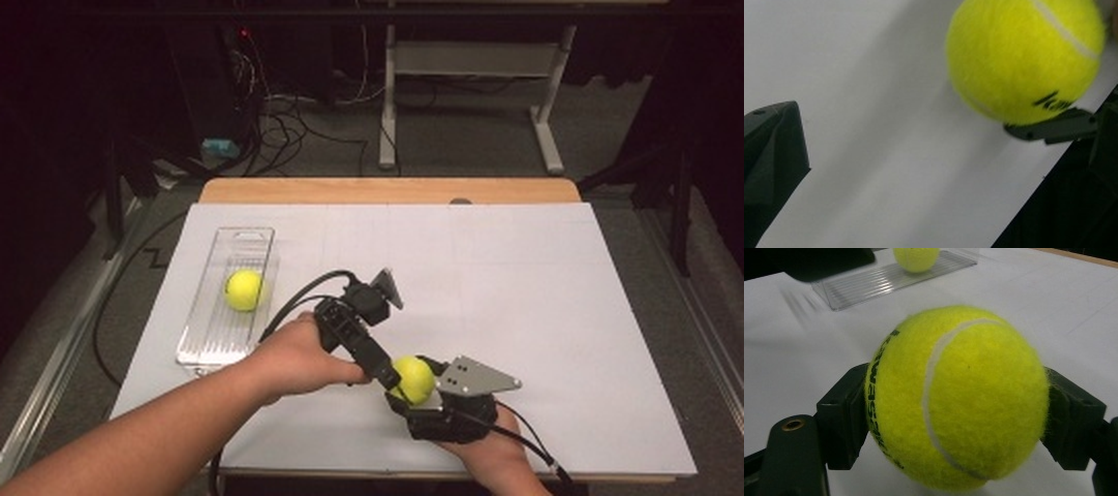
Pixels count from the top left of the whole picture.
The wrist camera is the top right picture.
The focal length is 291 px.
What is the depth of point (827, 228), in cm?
19.2
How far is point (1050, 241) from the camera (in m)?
0.263
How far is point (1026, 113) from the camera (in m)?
0.119
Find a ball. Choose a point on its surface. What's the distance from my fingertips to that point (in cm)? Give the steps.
Where the fingertips would meet: at (949, 117), depth ≈ 10.8 cm
Ball: at (1025, 44), depth ≈ 10.5 cm
Ahead = object depth - fingertip depth = 10.5 - 10.8 = -0.3 cm
Right of the fingertips ≈ 2.7 cm
Down from the fingertips ≈ -2.6 cm
Straight-line distance = √(ahead² + right² + down²) = √((-0.3)² + 2.7² + (-2.6)²) = 3.8 cm
